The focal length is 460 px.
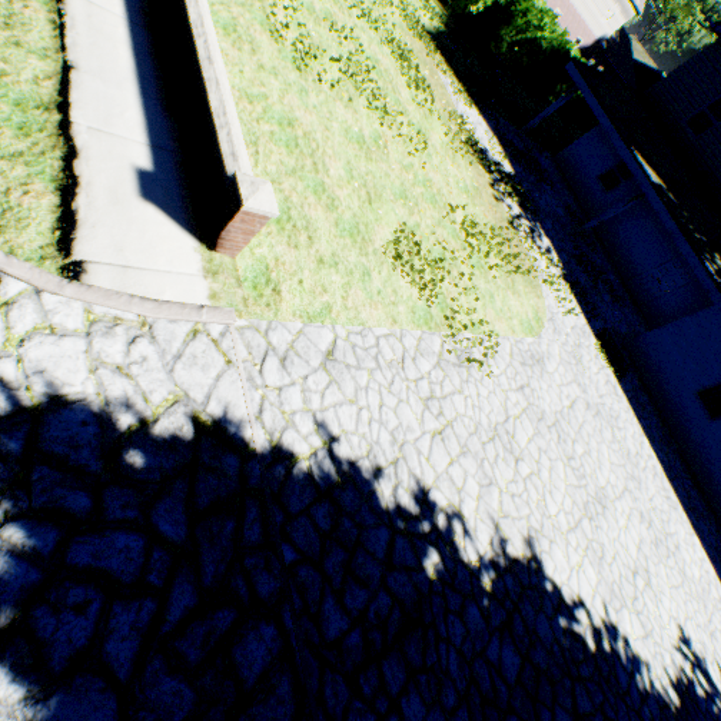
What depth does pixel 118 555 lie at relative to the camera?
11.1 feet

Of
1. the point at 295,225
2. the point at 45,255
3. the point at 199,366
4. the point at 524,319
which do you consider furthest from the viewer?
the point at 524,319

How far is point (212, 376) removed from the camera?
4.57 meters

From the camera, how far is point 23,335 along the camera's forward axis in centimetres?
349

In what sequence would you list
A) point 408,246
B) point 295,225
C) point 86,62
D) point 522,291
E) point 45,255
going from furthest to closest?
1. point 522,291
2. point 408,246
3. point 295,225
4. point 86,62
5. point 45,255

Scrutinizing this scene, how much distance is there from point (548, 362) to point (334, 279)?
249 inches

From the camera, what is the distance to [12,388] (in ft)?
10.9

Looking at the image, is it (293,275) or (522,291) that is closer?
(293,275)

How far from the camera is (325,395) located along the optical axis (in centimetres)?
557

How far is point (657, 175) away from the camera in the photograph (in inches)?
613

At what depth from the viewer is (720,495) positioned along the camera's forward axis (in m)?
14.4

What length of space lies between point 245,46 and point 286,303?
5194 mm

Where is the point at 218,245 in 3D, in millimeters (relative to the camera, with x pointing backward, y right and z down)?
(-5020, -1623, -1313)

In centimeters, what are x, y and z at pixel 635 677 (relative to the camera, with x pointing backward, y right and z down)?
(-774, 423, 487)

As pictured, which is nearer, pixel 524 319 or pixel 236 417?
pixel 236 417

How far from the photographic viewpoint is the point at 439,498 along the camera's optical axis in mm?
6254

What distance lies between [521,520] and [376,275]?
4.39 m

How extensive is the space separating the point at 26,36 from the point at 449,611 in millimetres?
7922

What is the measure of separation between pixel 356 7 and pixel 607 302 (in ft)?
41.2

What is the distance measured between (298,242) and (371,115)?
527 centimetres

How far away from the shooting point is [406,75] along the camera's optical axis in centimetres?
1244

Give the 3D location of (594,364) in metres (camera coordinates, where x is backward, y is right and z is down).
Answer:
(-12.82, 6.27, 0.05)

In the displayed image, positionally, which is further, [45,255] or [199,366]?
[199,366]
